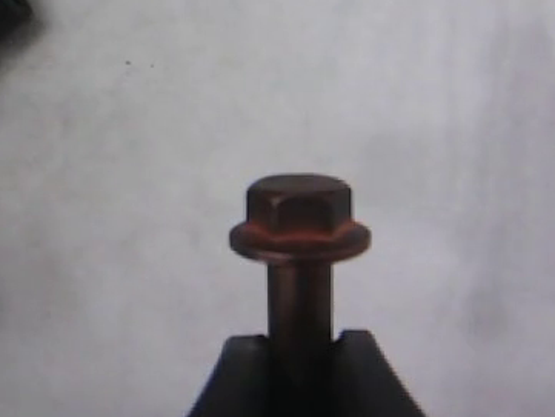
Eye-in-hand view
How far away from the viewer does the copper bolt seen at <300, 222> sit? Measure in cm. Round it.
10 centimeters
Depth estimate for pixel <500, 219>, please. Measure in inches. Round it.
8 inches
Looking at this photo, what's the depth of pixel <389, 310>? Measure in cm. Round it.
20 centimeters
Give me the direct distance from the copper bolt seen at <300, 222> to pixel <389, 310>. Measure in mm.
112 millimeters
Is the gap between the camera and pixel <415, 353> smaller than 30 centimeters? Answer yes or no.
Yes
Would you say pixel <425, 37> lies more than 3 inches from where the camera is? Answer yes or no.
Yes
